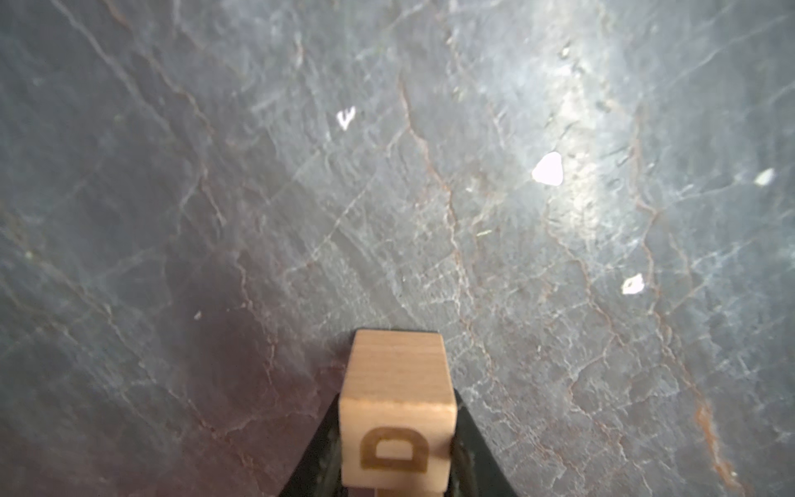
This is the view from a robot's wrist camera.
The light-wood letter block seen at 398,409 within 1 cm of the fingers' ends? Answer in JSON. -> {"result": false}
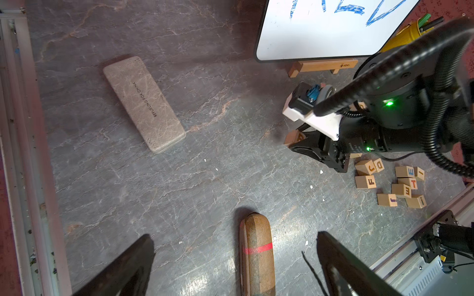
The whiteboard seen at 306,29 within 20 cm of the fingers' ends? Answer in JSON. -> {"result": false}
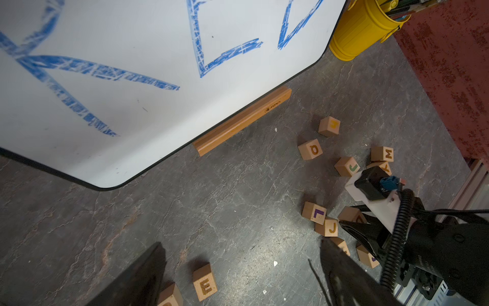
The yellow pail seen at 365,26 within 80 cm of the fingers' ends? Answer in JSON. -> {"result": true}
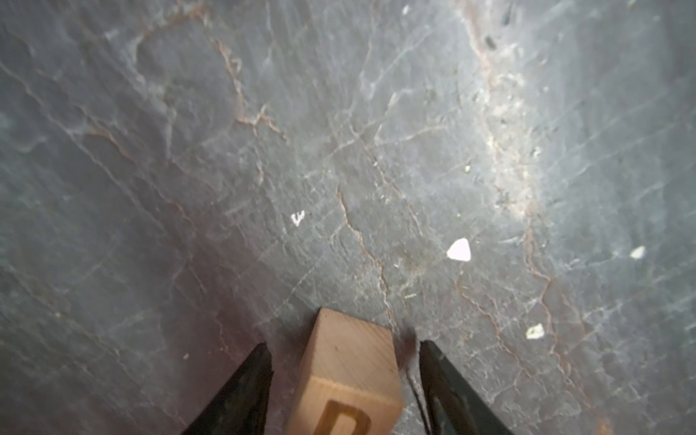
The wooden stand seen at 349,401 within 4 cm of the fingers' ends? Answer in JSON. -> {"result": true}
